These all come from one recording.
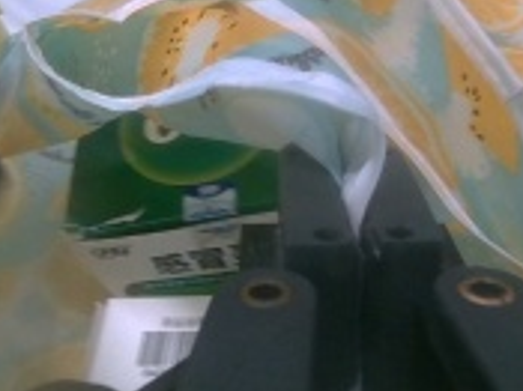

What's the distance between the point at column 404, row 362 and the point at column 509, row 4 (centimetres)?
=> around 27.2 cm
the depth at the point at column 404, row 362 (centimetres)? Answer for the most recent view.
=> around 8.1 cm
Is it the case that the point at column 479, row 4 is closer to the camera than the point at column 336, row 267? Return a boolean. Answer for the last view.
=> false
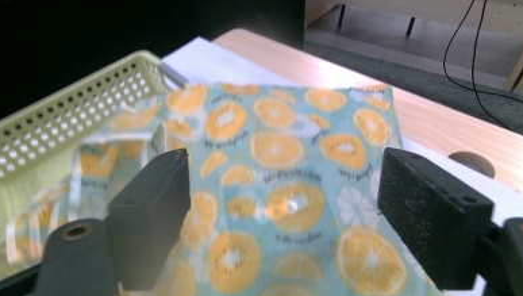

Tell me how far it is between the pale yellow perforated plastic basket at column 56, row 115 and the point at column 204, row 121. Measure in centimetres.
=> around 26.7 cm
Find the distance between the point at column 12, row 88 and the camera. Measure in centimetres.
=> around 76.4 cm
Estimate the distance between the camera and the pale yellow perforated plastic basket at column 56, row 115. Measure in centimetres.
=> around 42.5 cm
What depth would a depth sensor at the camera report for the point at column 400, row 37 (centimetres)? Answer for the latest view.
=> around 168.4 cm
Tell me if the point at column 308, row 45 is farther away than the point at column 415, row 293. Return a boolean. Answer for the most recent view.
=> true
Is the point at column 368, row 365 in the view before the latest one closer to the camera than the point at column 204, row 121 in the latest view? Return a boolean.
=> true
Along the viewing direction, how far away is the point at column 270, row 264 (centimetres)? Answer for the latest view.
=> around 21.4 cm
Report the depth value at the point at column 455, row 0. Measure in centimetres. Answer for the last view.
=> around 119.1 cm
